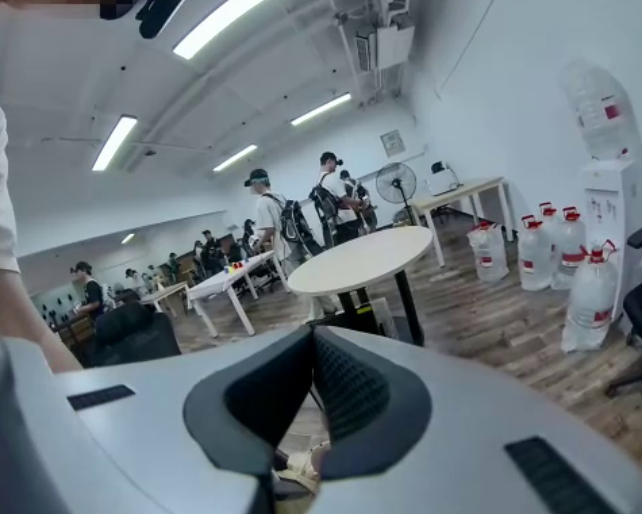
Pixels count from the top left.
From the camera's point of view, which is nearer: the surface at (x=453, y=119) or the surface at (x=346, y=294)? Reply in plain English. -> In the depth comparison of the surface at (x=453, y=119) and the surface at (x=346, y=294), the closer one is the surface at (x=346, y=294).
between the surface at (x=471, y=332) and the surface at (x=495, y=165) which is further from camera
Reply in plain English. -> Between the surface at (x=495, y=165) and the surface at (x=471, y=332), the one that lies farther from the camera is the surface at (x=495, y=165).
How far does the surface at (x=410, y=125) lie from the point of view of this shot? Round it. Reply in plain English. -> From the look of it, the surface at (x=410, y=125) is 4.6 meters from the camera.
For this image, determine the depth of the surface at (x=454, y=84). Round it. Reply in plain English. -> From where the picture was taken, the surface at (x=454, y=84) is about 2.0 meters away.
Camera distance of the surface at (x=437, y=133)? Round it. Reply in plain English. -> The distance from the camera to the surface at (x=437, y=133) is 3.5 meters.
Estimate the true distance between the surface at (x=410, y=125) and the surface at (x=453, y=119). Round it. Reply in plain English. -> The surface at (x=410, y=125) and the surface at (x=453, y=119) are 2.4 meters apart.
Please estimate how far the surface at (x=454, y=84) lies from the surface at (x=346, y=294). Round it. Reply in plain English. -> From the surface at (x=454, y=84) to the surface at (x=346, y=294) it is 3.2 meters.
